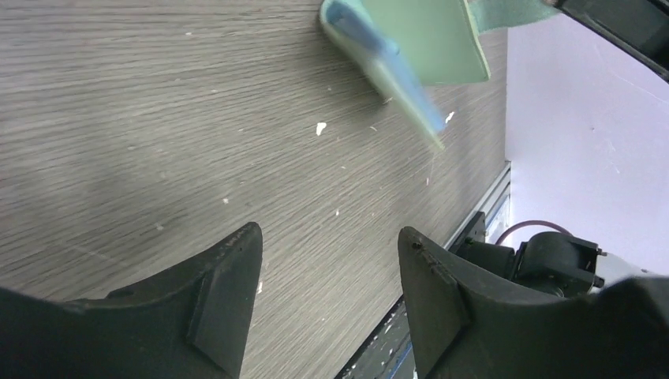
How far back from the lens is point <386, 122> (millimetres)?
Roughly 290 mm.
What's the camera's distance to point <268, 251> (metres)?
Roughly 0.199 m.
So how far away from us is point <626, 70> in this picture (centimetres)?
Roughly 52.3 cm.
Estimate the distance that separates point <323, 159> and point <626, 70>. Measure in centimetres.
Roughly 56.9 cm.
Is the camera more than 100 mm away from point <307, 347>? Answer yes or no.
Yes.
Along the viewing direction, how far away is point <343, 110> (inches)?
Roughly 9.5 in.
